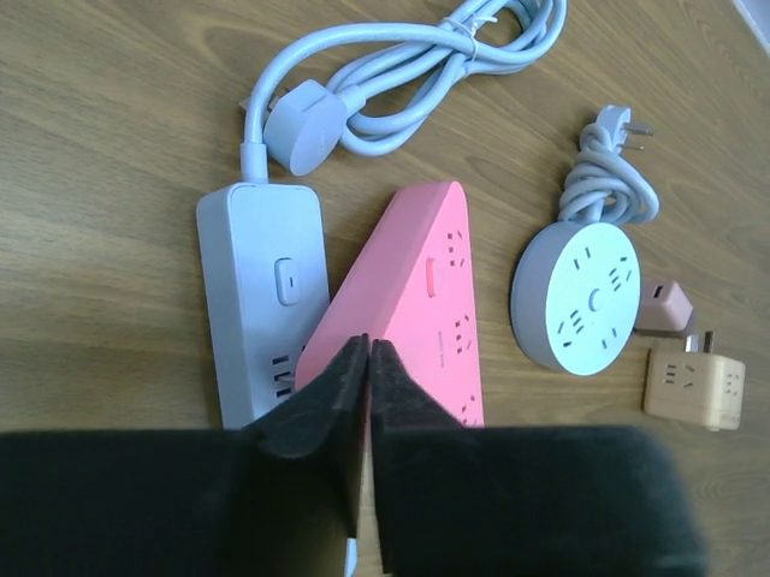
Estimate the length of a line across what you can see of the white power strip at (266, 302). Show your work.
Real span ≈ 4.6 cm
Edges: (208, 309), (328, 295)
Span in pixels = √((328 − 208)² + (309 − 295)²) = 121 px
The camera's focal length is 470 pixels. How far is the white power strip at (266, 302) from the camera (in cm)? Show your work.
Depth = focal length × real span / span in pixels = 470 × 4.6 / 121 = 17.9 cm
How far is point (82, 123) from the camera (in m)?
0.167
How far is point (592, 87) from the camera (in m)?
0.349
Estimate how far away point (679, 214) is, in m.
0.435
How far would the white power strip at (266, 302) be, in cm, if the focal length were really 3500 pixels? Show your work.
Depth = focal length × real span / span in pixels = 3500 × 4.6 / 121 = 133.1 cm
